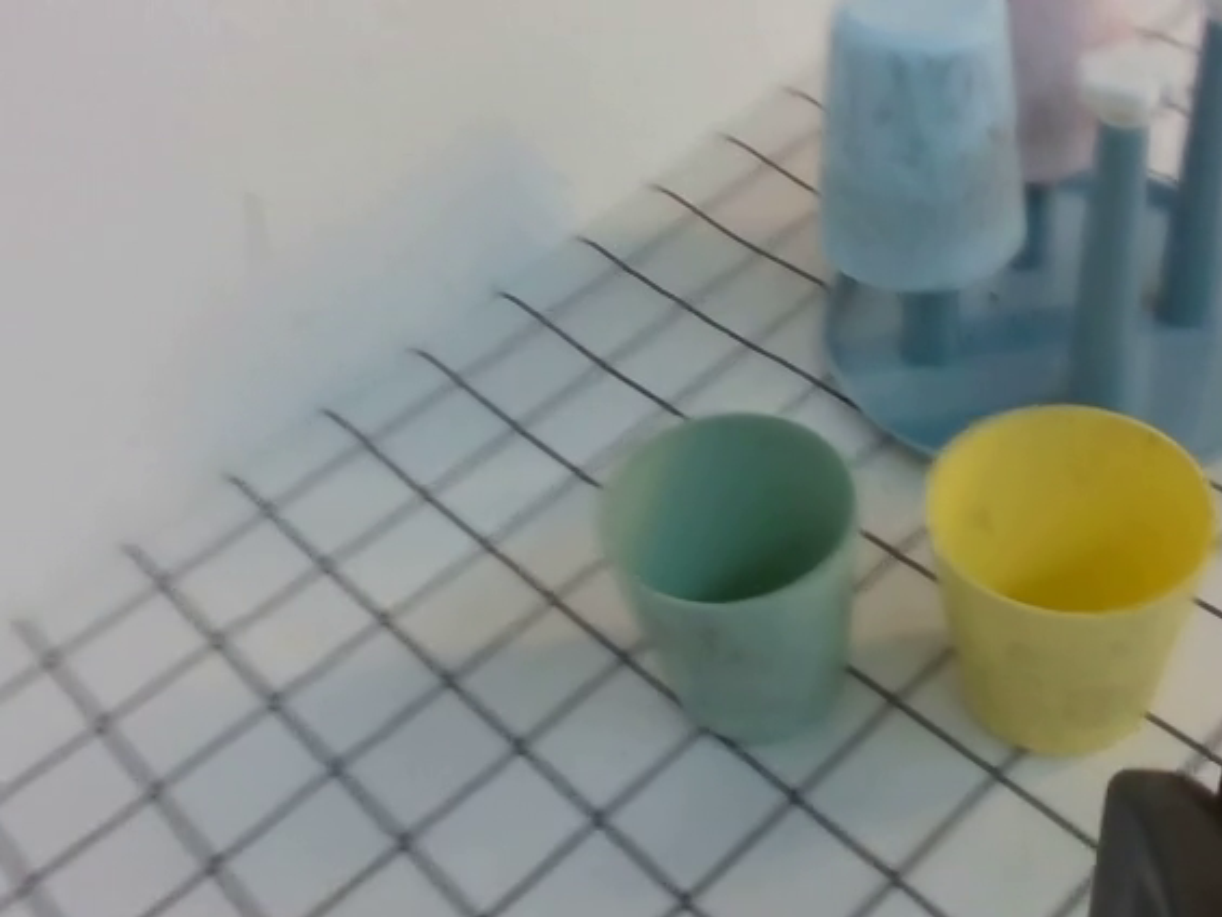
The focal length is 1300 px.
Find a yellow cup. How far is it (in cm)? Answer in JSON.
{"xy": [1069, 513], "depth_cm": 40.2}
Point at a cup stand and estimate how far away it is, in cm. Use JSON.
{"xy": [1214, 379], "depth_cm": 52.8}
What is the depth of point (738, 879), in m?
0.41
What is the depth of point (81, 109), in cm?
46.0
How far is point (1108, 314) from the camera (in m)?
0.48
